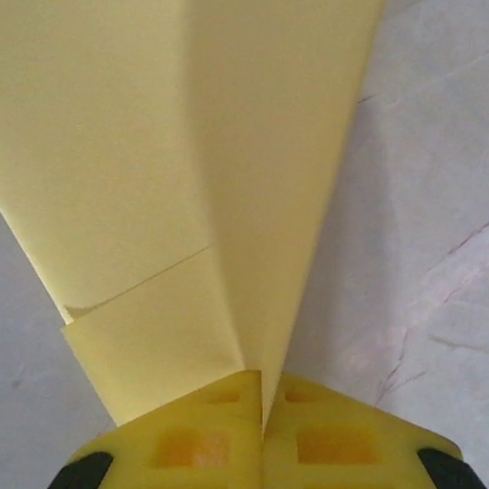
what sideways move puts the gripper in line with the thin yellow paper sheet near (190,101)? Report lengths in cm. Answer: 1.4 left
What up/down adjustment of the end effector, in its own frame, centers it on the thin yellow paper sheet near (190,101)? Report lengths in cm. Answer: 5.0 up
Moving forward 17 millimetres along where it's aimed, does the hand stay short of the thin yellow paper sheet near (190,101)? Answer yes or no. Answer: Yes
